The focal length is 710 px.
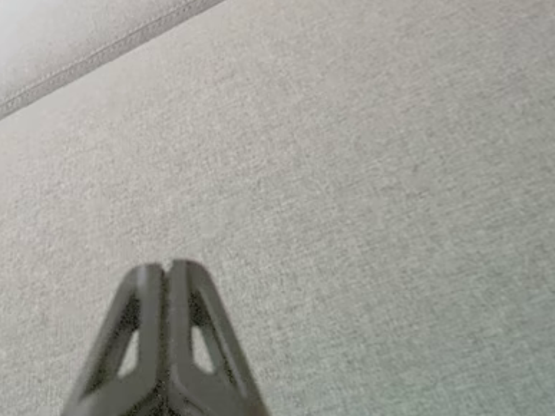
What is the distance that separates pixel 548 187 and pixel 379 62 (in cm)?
11.5

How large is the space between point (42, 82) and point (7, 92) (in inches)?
1.74

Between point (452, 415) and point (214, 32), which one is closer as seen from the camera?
point (452, 415)

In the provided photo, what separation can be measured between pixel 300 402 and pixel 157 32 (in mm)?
555

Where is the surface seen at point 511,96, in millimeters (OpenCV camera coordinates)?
(86, -42, 286)

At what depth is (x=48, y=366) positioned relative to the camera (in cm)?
27.4

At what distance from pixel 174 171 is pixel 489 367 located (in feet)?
0.58

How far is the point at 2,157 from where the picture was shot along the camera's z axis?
0.45 metres

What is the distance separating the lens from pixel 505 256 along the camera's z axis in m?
0.24

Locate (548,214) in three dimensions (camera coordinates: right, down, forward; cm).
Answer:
(8.4, 0.2, 24.1)

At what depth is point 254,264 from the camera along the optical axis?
272mm

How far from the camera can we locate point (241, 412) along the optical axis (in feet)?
0.26

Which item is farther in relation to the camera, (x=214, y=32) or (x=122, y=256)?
(x=214, y=32)

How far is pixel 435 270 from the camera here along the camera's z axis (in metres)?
0.24

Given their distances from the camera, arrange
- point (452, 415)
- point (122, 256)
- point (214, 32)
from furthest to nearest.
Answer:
1. point (214, 32)
2. point (122, 256)
3. point (452, 415)

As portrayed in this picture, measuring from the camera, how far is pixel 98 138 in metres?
0.40

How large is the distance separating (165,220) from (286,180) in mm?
56

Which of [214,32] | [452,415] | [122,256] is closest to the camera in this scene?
[452,415]

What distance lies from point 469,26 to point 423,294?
147 mm

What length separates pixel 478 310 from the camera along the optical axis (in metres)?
0.23

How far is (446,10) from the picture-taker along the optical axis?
1.140 feet

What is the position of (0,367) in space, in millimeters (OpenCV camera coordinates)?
(-116, 68, 283)
